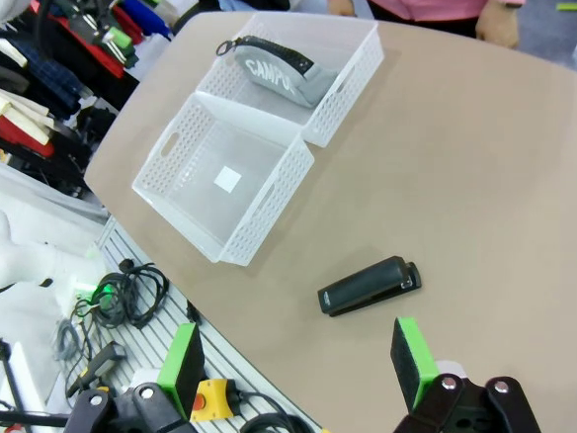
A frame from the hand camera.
More than 1000 mm between the camera and pixel column 157, row 95? Answer yes or no.
=> no
Work out how far pixel column 443, row 400 is from pixel column 509, row 366. [mm]
=> 325
camera distance: pixel column 390, row 409 less than pixel column 104, row 220? Answer yes or no.
=> yes
How far is pixel column 507, row 65 from where the picture was taken? [mm]
=> 429
Pixel column 157, row 95 to pixel column 104, row 220, how far? [mm]
=> 1789
i need the depth for pixel column 509, row 366
[mm]
=> 314
From the camera's point of view, is pixel column 443, row 400 or pixel column 9, row 291 farther away?
=> pixel column 9, row 291
